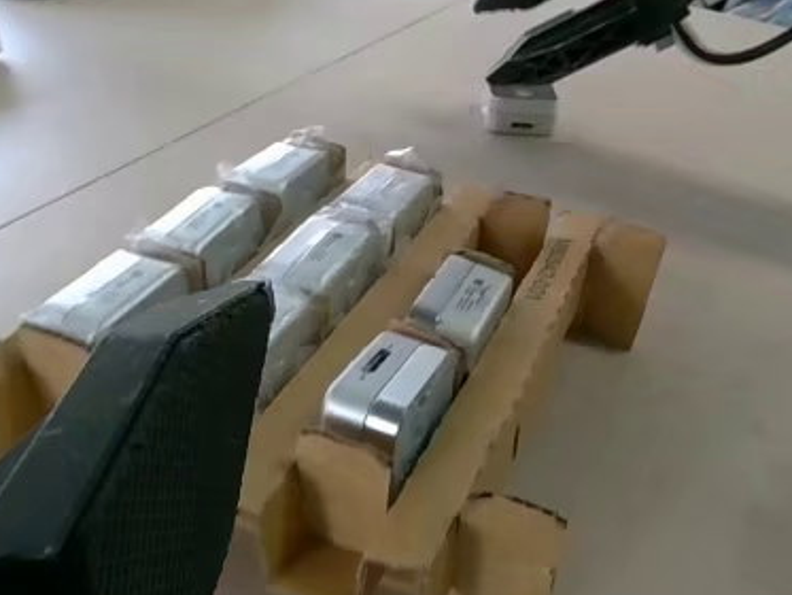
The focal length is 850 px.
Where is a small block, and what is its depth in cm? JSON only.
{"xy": [521, 113], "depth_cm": 46.4}
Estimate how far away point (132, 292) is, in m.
0.244
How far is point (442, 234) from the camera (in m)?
0.307
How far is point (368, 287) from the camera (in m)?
0.274
